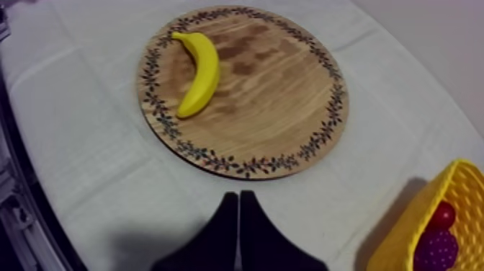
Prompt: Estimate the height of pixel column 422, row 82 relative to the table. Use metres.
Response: It's 0.000 meters up.

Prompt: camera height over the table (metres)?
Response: The camera is at 0.308 meters.

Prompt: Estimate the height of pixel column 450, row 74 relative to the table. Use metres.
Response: It's 0.034 meters up.

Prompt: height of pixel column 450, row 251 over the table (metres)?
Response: Its height is 0.047 meters.

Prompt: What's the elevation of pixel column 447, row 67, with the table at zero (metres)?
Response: Its height is 0.039 meters.

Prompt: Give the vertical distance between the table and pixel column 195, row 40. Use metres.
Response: Its height is 0.026 meters.

